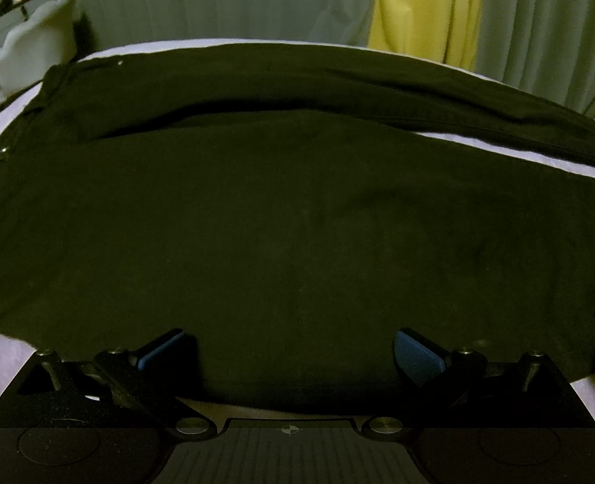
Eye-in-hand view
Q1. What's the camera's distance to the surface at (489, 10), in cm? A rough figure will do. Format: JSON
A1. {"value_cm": 63}

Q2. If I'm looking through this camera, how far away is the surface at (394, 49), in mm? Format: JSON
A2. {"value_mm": 789}

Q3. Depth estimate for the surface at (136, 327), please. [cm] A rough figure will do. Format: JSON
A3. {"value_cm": 14}

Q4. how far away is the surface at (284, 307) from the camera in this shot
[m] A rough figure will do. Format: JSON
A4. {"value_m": 0.15}

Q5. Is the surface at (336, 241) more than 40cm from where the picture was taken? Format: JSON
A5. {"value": false}

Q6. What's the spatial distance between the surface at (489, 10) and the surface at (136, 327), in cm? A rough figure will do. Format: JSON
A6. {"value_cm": 109}

